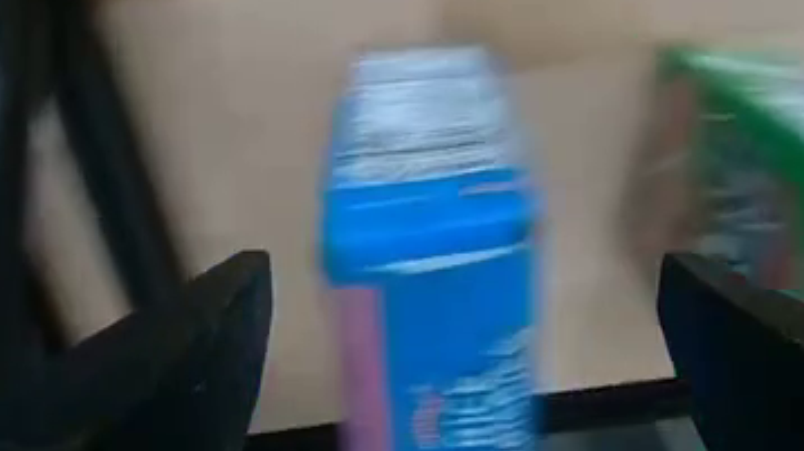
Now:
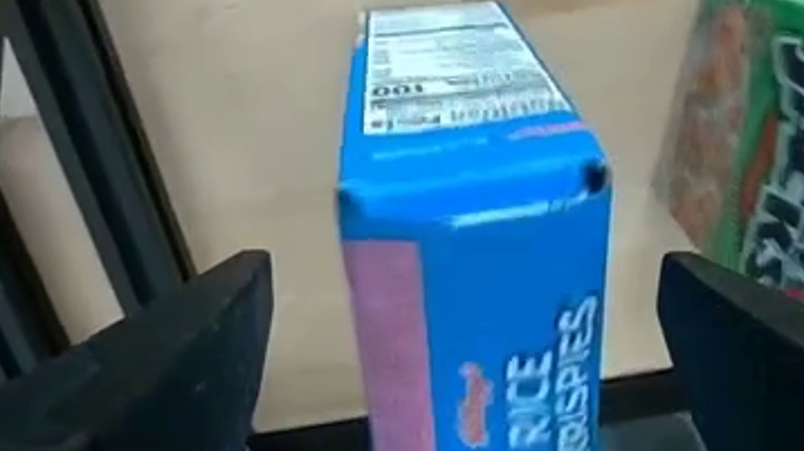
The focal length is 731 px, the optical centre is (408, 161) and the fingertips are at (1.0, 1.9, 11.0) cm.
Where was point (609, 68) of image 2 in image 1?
[573, 119]
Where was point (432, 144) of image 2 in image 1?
[397, 194]
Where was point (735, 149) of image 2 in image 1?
[678, 203]
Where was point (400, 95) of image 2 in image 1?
[374, 148]
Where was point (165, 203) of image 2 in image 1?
[164, 227]
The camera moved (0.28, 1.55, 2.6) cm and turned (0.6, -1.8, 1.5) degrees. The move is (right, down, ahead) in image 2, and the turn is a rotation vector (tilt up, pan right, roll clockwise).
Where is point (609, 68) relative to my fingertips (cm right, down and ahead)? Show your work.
Same point in image 1: (573, 119)
Lens distortion: small
With the camera's turn undone = (573, 119) rotated by (-0.6, 1.8, -1.5) degrees = (596, 122)
Shift in y = 122 - 68 = 54 px
Pixels from centre = 122 - 161 = -39 px
Depth = (focal length · move down - pixels from centre · move ahead) / shift = (731 · 1.55 - (-39) · 2.6) / 54 = (1133.05 - (-101.4)) / 54 = 1234.45 / 54 = 22.9 cm
Right of the camera = (x - centre x) · depth / focal length = (609 - 408) · 22.9 / 731 = 6.3 cm
Down from the camera = (y - centre y) · depth / focal length = (68 - 161) · 22.9 / 731 = -2.9 cm
Offset = (right, down, depth) - fingertips = (6.3, -2.9, 22.9) - (1.0, 1.9, 11.0) = (5.3, -4.8, 11.9) cm
Between the fingers? no
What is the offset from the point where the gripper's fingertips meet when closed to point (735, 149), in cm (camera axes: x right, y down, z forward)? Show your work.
Same point in image 1: (678, 203)
Lens distortion: small
With the camera's turn undone = (678, 203) rotated by (-0.6, 1.8, -1.5) degrees = (706, 204)
Shift in y = 204 - 149 = 55 px
Pixels from centre = 204 - 161 = 43 px
Depth = (focal length · move down - pixels from centre · move ahead) / shift = (731 · 1.55 - 43 · 2.6) / 55 = (1133.05 - 111.8) / 55 = 1021.25 / 55 = 18.6 cm
Right of the camera = (x - centre x) · depth / focal length = (735 - 408) · 18.6 / 731 = 8.3 cm
Down from the camera = (y - centre y) · depth / focal length = (149 - 161) · 18.6 / 731 = -0.3 cm
Offset = (right, down, depth) - fingertips = (8.3, -0.3, 18.6) - (1.0, 1.9, 11.0) = (7.3, -2.2, 7.6) cm
Between the fingers? no
